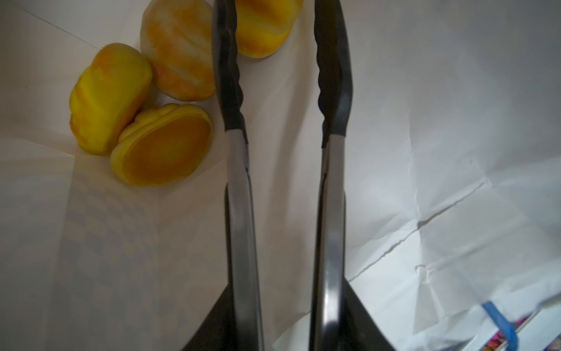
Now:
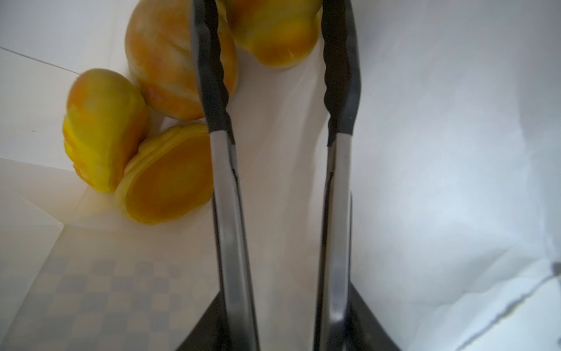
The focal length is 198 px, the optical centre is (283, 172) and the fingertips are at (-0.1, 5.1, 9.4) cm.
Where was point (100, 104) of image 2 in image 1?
[122, 72]
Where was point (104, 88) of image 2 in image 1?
[128, 60]
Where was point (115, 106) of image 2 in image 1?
[134, 77]
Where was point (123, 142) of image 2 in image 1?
[130, 109]
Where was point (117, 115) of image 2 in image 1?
[133, 85]
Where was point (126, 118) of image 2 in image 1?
[139, 88]
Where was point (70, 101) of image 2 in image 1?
[96, 64]
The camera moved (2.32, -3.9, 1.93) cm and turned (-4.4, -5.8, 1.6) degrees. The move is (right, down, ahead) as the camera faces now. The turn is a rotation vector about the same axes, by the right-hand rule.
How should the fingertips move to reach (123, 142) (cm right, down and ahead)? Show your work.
In image 1: (130, 109)
Lens distortion: small
With the camera's turn undone = (130, 109) rotated by (4.4, 5.8, -1.6) degrees = (155, 101)
Shift in y = 101 - 142 = -41 px
Pixels from centre = 101 - 172 = -71 px
Depth = (focal length · move down - pixels from centre · move ahead) / shift = (198 · (-3.9) - (-71) · 1.93) / (-41) = (-772.2 - (-137.03)) / (-41) = -635.17 / (-41) = 15.5 cm
Right of the camera ≈ -12.6 cm
Down from the camera ≈ -2.2 cm
Offset = (right, down, depth) - fingertips = (-12.6, -2.2, 15.5) - (-0.1, 5.1, 9.4) = (-12.5, -7.3, 6.1) cm
Between the fingers? no
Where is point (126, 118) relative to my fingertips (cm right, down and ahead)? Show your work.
In image 1: (139, 88)
Lens distortion: small
With the camera's turn undone = (139, 88) rotated by (4.4, 5.8, -1.6) degrees = (161, 79)
Shift in y = 79 - 118 = -39 px
Pixels from centre = 79 - 172 = -93 px
Depth = (focal length · move down - pixels from centre · move ahead) / shift = (198 · (-3.9) - (-93) · 1.93) / (-39) = (-772.2 - (-179.49)) / (-39) = -592.71 / (-39) = 15.2 cm
Right of the camera ≈ -12.1 cm
Down from the camera ≈ -3.9 cm
Offset = (right, down, depth) - fingertips = (-12.1, -3.9, 15.2) - (-0.1, 5.1, 9.4) = (-12.0, -9.0, 5.8) cm
Between the fingers? no
